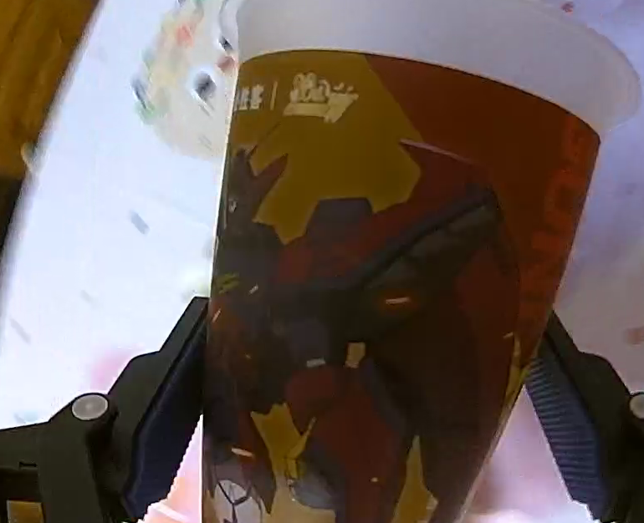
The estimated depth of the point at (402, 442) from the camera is 7.9 centimetres.
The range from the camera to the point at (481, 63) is 6.5 centimetres.
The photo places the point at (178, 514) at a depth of 41.5 centimetres.
